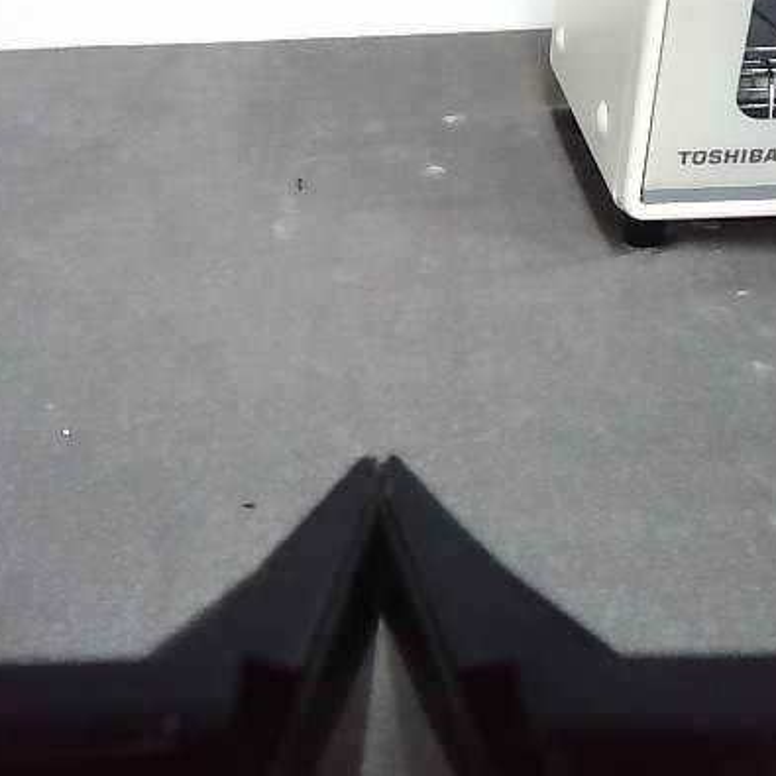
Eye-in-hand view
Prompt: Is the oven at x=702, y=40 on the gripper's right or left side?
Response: right

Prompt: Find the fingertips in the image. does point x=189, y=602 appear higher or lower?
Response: lower

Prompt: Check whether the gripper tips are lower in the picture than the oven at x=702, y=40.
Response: yes

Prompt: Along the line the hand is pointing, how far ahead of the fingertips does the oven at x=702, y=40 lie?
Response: 10.3 inches

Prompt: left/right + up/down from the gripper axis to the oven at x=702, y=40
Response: right 5.0 inches, up 1.8 inches

